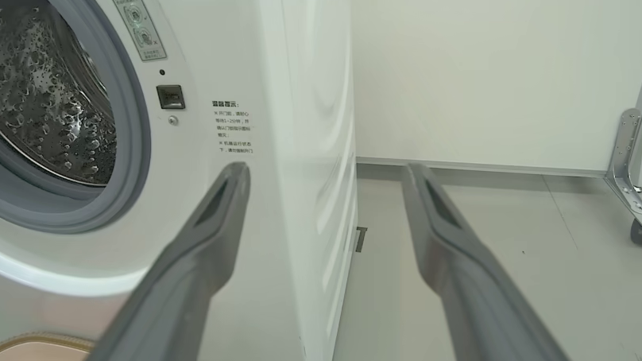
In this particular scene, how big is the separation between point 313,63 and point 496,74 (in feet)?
2.06

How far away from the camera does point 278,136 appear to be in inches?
12.72

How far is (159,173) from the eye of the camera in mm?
382

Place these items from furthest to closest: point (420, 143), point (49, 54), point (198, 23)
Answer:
point (420, 143) → point (49, 54) → point (198, 23)

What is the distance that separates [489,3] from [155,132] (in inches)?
30.12

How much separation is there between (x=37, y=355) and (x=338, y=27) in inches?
25.40

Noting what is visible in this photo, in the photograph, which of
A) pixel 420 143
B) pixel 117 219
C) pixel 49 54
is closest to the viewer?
pixel 117 219

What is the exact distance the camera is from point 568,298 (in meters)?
0.73

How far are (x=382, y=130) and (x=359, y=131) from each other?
0.06 metres

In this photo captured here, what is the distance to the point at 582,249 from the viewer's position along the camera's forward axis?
2.770 feet

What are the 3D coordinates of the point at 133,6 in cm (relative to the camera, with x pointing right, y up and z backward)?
(-15.4, 14.1, -30.1)

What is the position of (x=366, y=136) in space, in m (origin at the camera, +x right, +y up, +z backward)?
(0.115, 0.122, -1.036)

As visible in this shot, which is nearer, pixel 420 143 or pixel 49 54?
pixel 49 54

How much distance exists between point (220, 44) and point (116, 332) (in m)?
0.26

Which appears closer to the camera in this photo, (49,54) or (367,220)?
(49,54)

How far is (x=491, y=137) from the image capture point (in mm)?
972

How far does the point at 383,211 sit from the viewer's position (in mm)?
1010

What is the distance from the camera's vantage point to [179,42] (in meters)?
0.29

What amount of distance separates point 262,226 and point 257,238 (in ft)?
0.05

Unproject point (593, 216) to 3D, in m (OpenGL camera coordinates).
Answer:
(0.643, -0.085, -0.934)

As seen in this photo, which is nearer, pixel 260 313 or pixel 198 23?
pixel 198 23

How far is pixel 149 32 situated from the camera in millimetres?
310

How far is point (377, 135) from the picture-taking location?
3.391 feet
